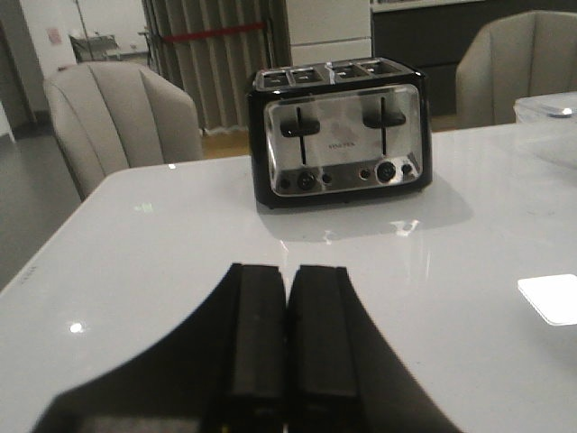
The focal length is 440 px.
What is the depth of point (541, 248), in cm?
49.5
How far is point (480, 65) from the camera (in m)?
1.581
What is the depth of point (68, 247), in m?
0.619
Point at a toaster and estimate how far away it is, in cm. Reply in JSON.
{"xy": [339, 130], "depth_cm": 60.7}
